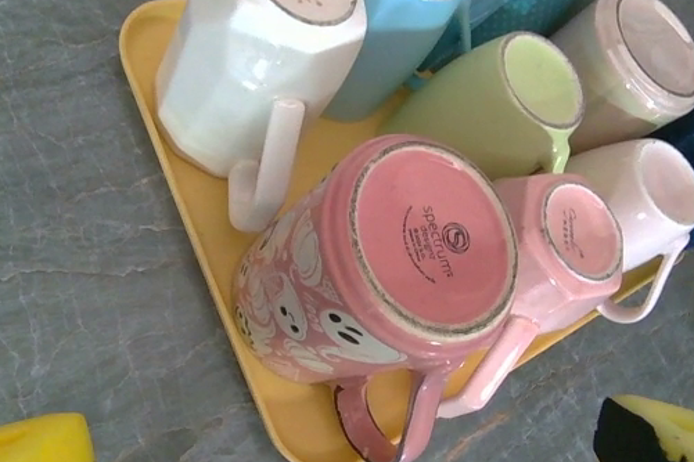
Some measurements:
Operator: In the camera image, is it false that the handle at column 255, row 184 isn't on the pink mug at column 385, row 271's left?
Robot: Yes
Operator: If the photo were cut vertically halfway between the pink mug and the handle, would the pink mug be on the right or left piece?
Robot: Right
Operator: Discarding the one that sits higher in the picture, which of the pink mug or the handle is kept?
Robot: The pink mug
